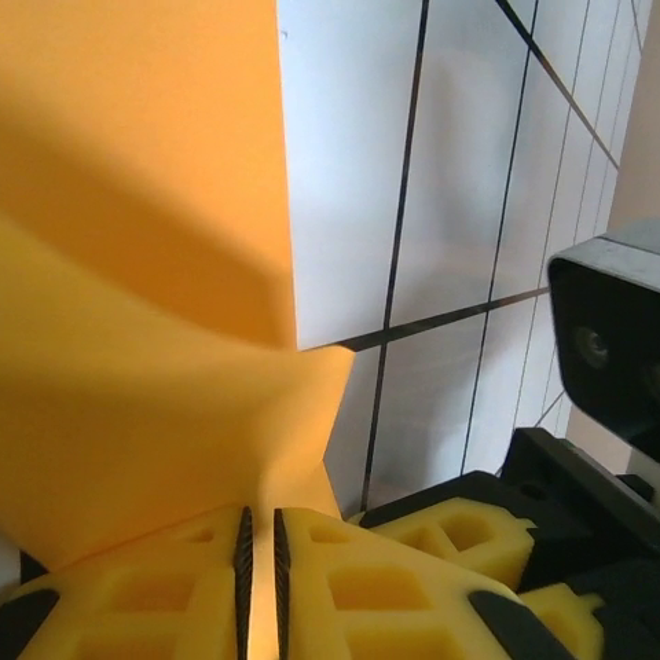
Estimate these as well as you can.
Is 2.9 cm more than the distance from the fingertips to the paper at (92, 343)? No.
